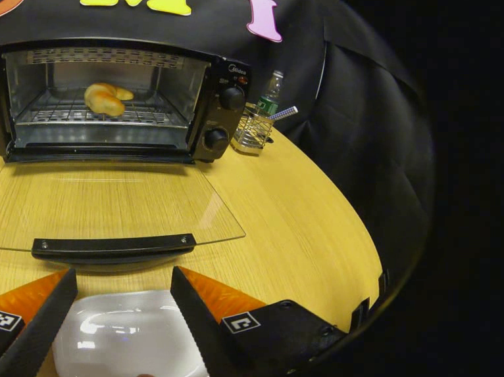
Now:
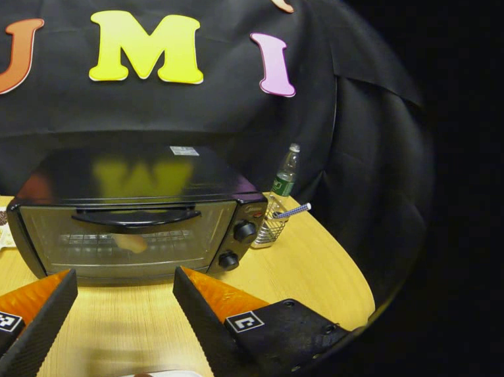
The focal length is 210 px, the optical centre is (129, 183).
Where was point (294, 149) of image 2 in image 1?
[277, 75]
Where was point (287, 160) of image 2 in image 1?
[270, 85]
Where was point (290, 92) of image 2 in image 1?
[277, 38]
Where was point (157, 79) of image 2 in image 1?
[146, 8]
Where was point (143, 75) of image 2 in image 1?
[132, 3]
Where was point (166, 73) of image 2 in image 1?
[155, 3]
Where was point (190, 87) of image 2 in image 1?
[177, 17]
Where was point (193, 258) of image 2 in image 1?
[175, 132]
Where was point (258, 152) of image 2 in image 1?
hidden
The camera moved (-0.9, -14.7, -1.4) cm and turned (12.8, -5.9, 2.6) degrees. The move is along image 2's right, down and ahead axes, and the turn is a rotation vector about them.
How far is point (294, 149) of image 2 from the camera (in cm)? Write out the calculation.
Match in image 1: (277, 75)
Lens distortion: too large to triangulate
Depth ≈ 38.1 cm
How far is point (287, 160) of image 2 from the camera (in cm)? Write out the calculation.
Match in image 1: (270, 85)
Lens distortion: too large to triangulate
Depth ≈ 40.1 cm
